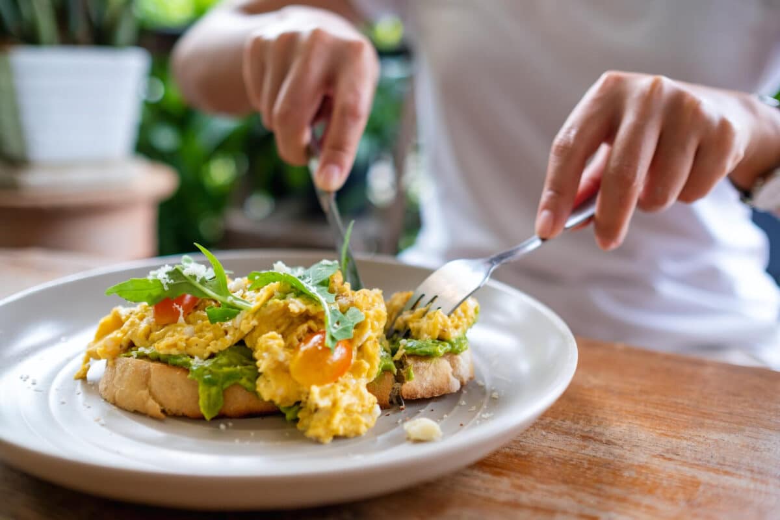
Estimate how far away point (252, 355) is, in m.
0.38
